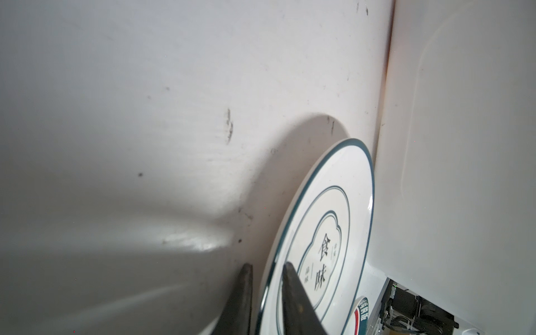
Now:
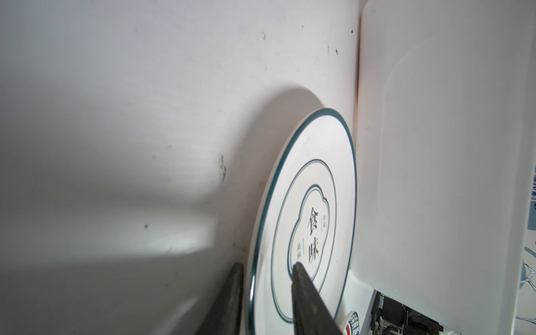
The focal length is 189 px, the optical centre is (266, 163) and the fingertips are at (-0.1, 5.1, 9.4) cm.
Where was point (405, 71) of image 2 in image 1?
[446, 37]
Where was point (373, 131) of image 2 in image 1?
[402, 107]
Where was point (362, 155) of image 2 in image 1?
[387, 135]
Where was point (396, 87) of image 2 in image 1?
[433, 56]
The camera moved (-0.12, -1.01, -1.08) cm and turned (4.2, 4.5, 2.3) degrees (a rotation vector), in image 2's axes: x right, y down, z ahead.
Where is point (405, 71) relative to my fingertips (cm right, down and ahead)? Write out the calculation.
In image 1: (446, 37)
Lens distortion: small
Without the rotation = (446, 37) rotated by (-4.2, -4.5, -2.3) degrees = (409, 57)
Shift in y = 57 - 71 = -14 px
Pixels from centre = 57 - 163 = -106 px
Depth = (focal length * move down - pixels from centre * move ahead) / shift = (189 * (-1.01) - (-106) * (-1.08)) / (-14) = (-190.89 - 114.48) / (-14) = -305.37 / (-14) = 21.8 cm
Right of the camera: about 16.0 cm
Down from the camera: about -9.9 cm
Offset = (right, down, depth) - fingertips = (16.0, -9.9, 21.8) - (-0.1, 5.1, 9.4) = (16.1, -15.0, 12.4) cm
If I closed now, would that point be between the fingertips? no
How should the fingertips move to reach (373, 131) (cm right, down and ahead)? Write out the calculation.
In image 1: (402, 107)
Lens distortion: small, but non-square pixels can throw off triangulation
Depth by eye: about 24.5 cm
Right of the camera: about 13.9 cm
Down from the camera: about -3.9 cm
Offset = (right, down, depth) - fingertips = (13.9, -3.9, 24.5) - (-0.1, 5.1, 9.4) = (14.0, -9.0, 15.1) cm
If I closed now, would that point be between the fingertips? no
